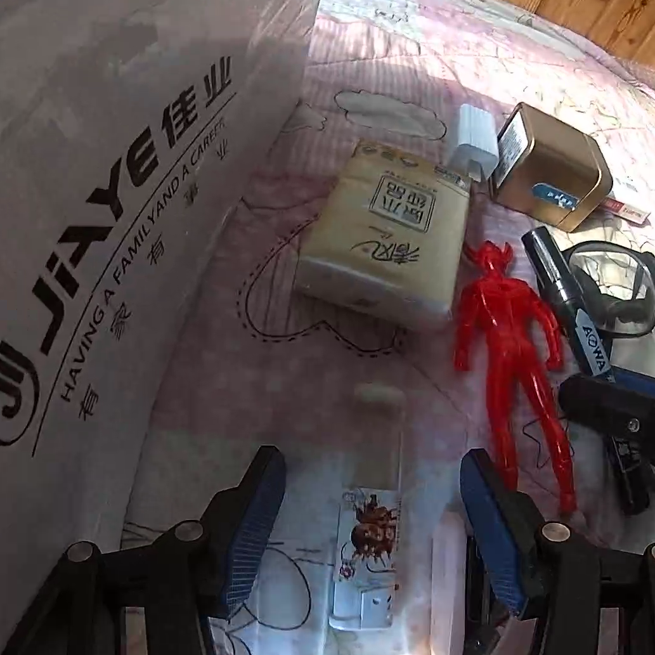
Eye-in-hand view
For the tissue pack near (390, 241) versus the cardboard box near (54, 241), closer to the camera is the cardboard box.
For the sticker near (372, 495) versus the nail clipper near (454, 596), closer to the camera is the nail clipper.
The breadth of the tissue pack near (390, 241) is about 5.3 cm.
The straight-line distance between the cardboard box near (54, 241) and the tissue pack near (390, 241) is 10.6 cm.
